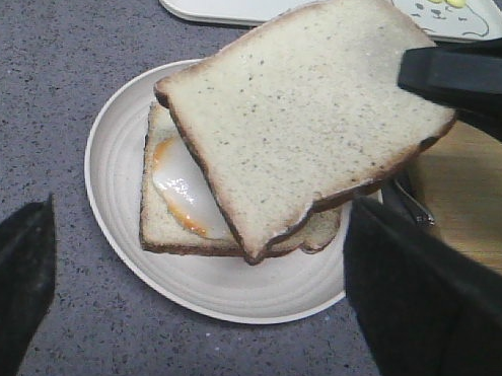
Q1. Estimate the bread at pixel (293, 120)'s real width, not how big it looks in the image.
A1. 11.2 centimetres

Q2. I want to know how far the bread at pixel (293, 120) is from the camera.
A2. 24.0 centimetres

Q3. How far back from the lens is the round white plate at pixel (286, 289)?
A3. 30.0 centimetres

